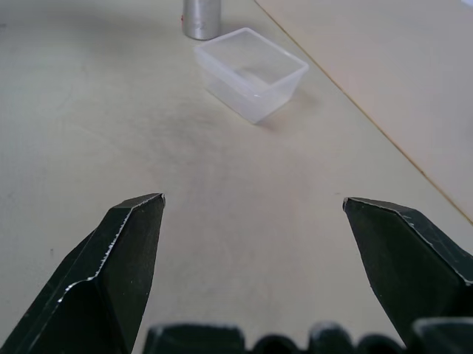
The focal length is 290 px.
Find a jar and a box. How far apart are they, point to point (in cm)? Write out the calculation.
Jar: pixel (202, 18), depth ≈ 35.9 cm
Box: pixel (251, 71), depth ≈ 33.6 cm
Offset across the image ≈ 9.7 cm
Depth offset = 35.9 - 33.6 = 2.3 cm
Straight-line distance = sqrt(offset across the image^2 + depth offset^2) = sqrt(9.7^2 + 2.3^2) = 10.0 cm
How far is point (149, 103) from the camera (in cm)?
29.3
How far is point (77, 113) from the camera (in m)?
0.274
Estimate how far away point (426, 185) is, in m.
0.271
